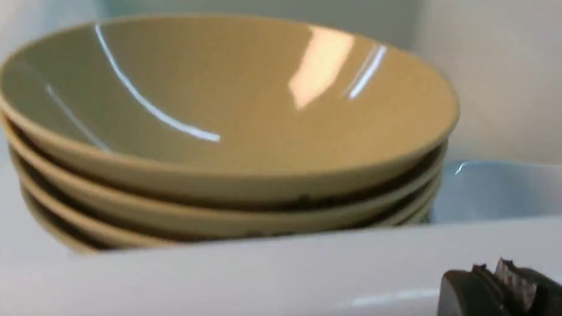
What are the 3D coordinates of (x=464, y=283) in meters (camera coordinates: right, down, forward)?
(0.036, 0.024, 0.107)

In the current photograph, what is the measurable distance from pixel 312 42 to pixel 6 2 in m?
0.203

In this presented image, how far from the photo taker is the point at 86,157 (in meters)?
0.201

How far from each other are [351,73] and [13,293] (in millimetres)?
264

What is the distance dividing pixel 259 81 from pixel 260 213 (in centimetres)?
18.3

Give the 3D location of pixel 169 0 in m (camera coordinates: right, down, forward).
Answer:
(-0.115, -0.162, 0.574)

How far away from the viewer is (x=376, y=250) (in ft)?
0.512

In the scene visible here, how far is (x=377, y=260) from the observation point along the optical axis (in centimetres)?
15.3

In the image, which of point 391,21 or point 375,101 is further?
point 391,21

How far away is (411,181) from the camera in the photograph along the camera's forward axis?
238 millimetres

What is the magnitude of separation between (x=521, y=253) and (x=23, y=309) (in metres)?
0.132

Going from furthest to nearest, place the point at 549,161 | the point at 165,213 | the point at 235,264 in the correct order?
the point at 549,161 → the point at 165,213 → the point at 235,264

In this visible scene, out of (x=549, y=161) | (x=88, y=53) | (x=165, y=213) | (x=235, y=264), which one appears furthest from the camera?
(x=549, y=161)

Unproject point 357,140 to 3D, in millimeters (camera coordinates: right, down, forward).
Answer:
(46, -11, 328)

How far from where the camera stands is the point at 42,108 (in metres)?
0.280

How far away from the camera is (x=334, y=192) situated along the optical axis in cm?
21.2

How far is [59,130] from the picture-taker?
11.09 inches

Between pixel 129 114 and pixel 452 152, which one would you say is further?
pixel 452 152

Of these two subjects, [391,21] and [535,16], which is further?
[391,21]

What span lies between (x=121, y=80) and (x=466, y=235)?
9.64 inches

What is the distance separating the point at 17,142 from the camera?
0.223m

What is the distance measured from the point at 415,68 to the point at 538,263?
19.4 centimetres

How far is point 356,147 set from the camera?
32.5 centimetres
